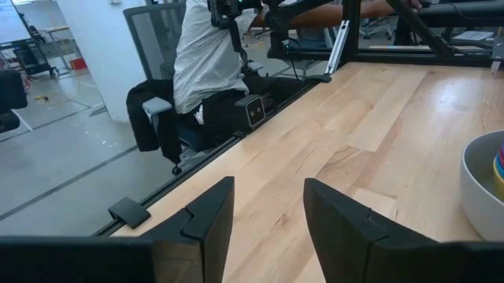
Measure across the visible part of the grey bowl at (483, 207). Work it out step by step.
Physical size ≈ 10.1 cm
Edges: (481, 135), (481, 237)
Apparent size = 237 - 135 = 102 px
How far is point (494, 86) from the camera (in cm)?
47.7
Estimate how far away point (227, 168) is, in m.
0.37
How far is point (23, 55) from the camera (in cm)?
321.0
